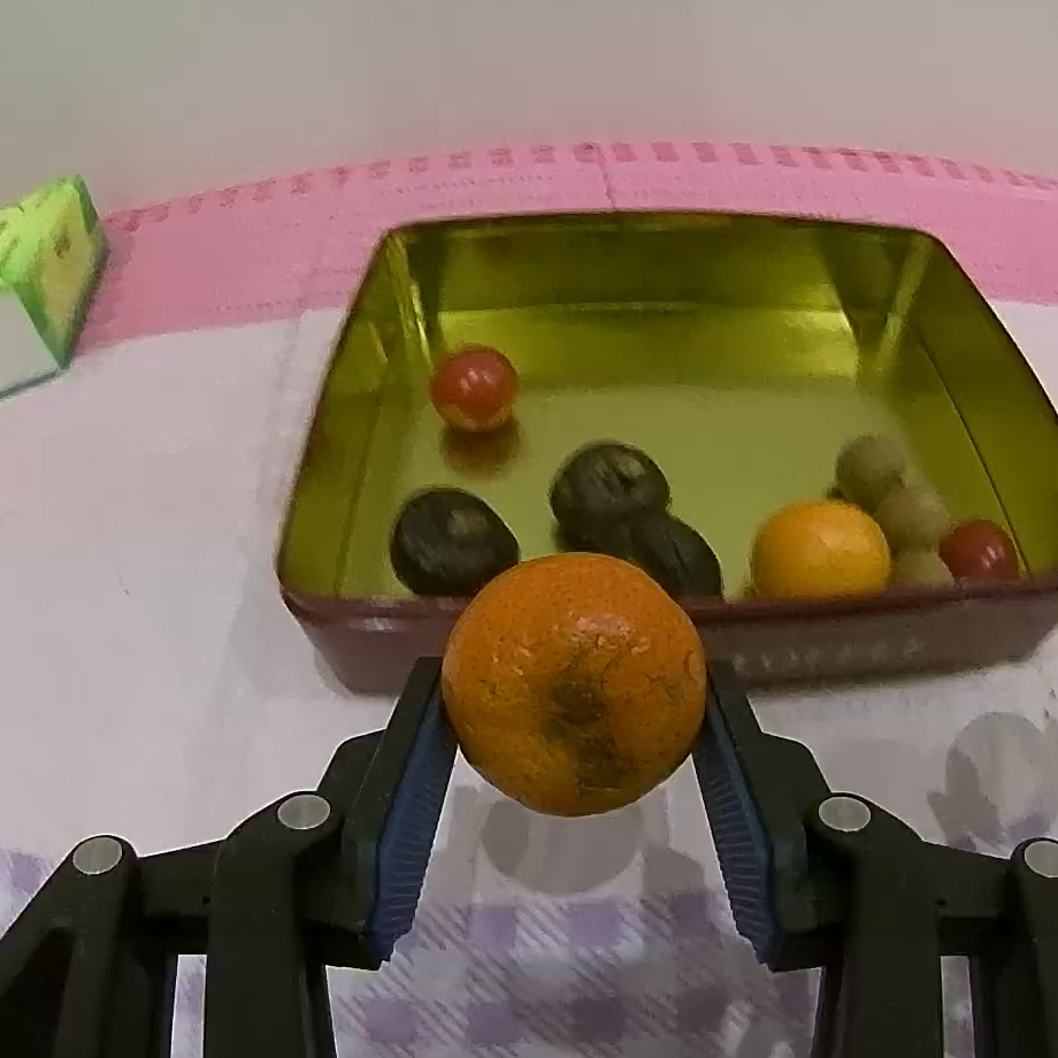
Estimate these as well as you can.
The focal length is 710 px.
more remote of the gold tin tray and the small red fruit at <474, 386>: the gold tin tray
estimated width of the orange at <576, 667>: 4.0 cm
the orange at <576, 667> z-depth: 9.7 cm
est. distance the orange at <576, 667> to the small red fruit at <474, 386>: 16.3 cm
true width of the small red fruit at <474, 386>: 3.1 cm
